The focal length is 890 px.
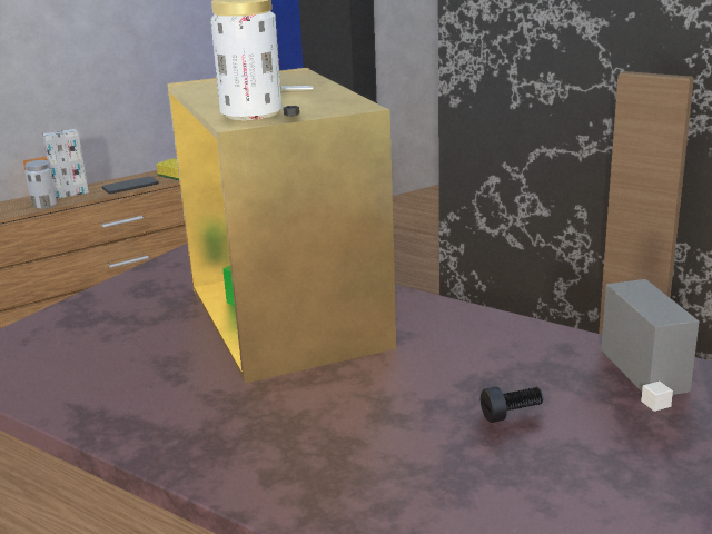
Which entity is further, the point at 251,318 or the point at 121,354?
the point at 121,354

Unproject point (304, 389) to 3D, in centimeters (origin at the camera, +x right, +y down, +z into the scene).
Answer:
(-6.2, 14.6, 106.2)

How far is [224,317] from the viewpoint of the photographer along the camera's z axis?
122.9 centimetres

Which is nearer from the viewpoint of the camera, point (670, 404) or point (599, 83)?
point (670, 404)

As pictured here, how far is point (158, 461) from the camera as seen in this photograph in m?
0.94

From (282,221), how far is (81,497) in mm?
1547

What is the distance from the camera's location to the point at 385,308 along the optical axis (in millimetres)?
1118

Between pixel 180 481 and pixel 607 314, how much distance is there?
0.54m

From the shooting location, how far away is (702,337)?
7.698 feet

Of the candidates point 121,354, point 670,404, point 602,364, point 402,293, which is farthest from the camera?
point 402,293

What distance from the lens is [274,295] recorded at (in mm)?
1054

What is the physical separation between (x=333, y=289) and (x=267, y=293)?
83 mm

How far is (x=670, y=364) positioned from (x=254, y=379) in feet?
1.59

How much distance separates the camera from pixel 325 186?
1.03 metres

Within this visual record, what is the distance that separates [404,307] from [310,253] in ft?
0.82

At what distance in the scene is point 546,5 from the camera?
227.4 cm

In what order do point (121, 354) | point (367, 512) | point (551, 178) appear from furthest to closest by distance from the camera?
point (551, 178) > point (121, 354) > point (367, 512)

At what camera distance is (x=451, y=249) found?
2.71m

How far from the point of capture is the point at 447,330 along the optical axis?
1186 mm

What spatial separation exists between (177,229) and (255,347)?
1669mm

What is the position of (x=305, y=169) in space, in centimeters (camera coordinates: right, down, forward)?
(-5.7, -11.0, 101.1)

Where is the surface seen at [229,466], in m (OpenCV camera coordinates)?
(-0.131, 0.208, 0.927)
